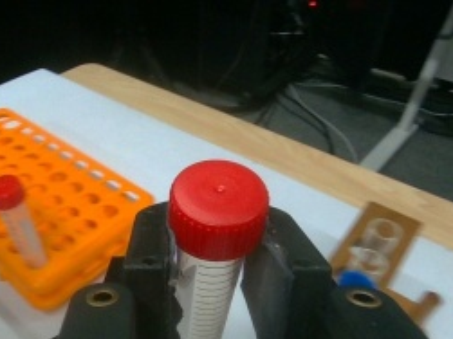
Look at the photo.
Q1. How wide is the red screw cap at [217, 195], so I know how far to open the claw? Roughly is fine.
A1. 2 centimetres

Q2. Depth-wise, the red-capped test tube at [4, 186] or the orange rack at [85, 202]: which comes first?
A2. The red-capped test tube

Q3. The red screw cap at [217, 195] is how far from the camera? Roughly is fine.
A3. 7 centimetres

